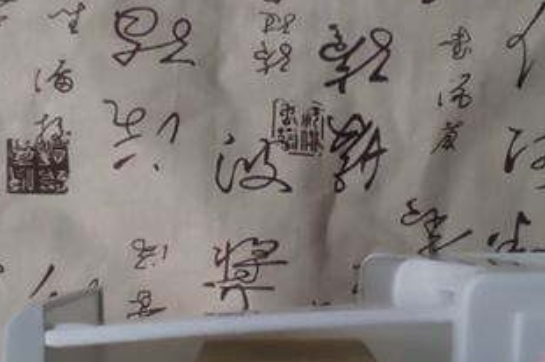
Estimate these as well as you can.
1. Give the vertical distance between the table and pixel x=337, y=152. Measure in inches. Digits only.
0.0
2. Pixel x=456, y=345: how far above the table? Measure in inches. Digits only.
7.5
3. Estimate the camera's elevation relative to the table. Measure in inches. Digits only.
16.4
